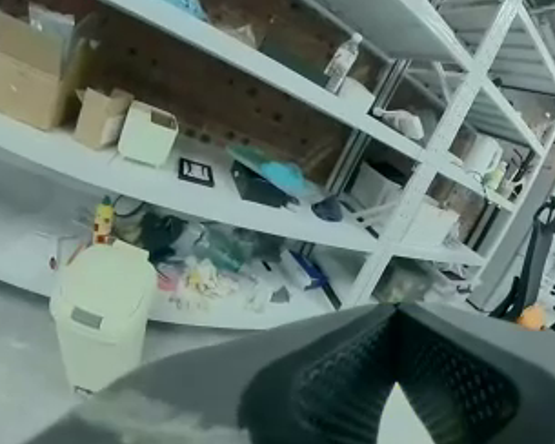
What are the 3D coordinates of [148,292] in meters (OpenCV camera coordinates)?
(-0.330, 0.179, 0.735)

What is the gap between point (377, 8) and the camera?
76.4 cm

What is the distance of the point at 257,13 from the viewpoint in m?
1.068

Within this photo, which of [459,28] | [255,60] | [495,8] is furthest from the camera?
[459,28]

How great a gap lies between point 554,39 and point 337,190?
2.141 metres

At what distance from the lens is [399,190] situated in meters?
1.251

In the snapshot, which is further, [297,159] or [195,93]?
[297,159]

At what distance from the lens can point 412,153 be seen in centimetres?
87.3

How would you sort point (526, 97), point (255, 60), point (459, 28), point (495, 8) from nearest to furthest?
1. point (255, 60)
2. point (495, 8)
3. point (459, 28)
4. point (526, 97)

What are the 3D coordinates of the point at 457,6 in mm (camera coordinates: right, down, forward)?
(865, -1141, 936)

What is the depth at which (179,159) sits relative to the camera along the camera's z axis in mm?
928

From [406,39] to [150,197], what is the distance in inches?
42.33

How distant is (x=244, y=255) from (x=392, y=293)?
0.754 m

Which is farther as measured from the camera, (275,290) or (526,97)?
(526,97)

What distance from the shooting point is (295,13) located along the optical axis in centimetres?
108.4

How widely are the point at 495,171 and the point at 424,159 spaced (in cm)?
72.1

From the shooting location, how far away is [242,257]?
1242mm

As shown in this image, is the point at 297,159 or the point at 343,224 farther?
the point at 297,159

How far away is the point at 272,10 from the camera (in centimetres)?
106.6

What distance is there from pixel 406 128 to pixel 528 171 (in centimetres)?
151.4

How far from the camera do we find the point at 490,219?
5.474 ft

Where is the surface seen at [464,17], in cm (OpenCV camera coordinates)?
(92.5, -109.8, 95.8)

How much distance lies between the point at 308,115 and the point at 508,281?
224.3cm
